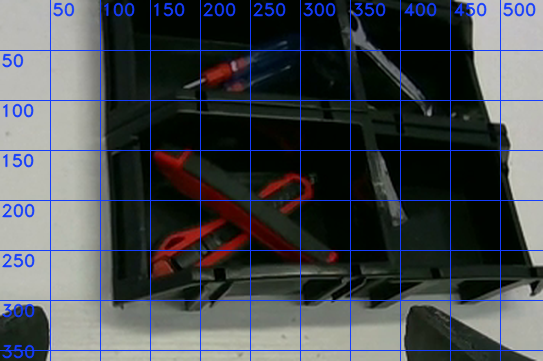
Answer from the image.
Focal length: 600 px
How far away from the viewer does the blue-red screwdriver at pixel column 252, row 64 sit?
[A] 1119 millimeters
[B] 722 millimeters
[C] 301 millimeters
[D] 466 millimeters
D
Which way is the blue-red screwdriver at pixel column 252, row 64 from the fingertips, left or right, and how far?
right 9 millimeters
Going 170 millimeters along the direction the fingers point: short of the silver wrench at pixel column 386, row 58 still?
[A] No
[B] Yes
B
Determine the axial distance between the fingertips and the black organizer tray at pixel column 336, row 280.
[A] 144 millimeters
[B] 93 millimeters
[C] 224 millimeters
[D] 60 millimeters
A
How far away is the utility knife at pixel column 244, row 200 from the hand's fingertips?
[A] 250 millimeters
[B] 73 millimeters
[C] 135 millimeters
A
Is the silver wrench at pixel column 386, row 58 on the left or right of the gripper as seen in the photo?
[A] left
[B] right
B
